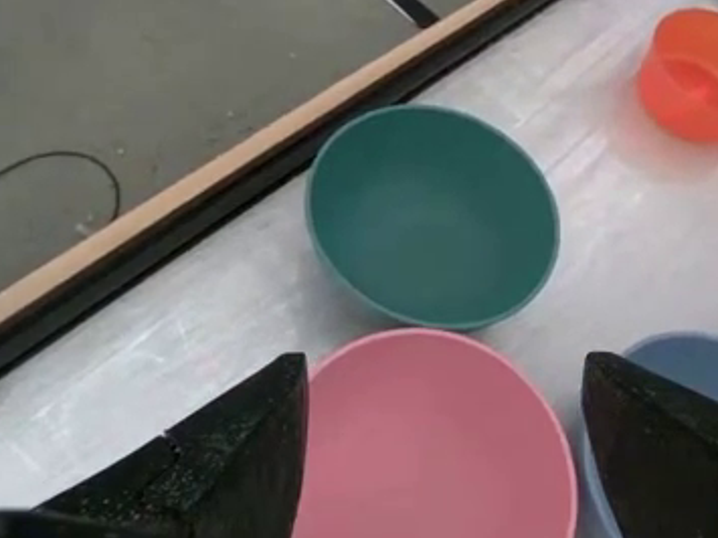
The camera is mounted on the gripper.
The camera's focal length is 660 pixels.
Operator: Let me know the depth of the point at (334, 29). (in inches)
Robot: 60.3
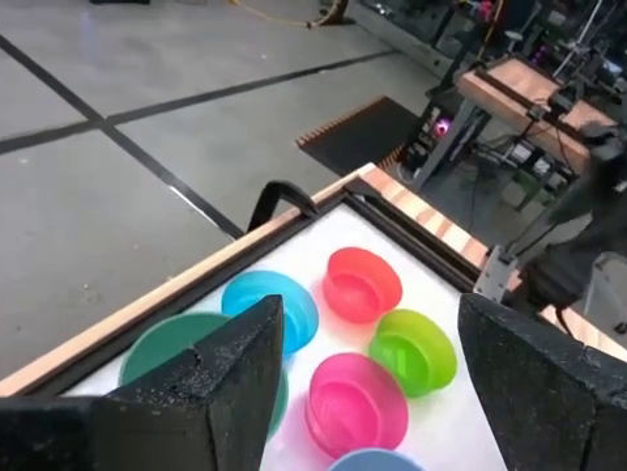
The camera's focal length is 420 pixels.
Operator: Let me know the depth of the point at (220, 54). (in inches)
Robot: 123.1
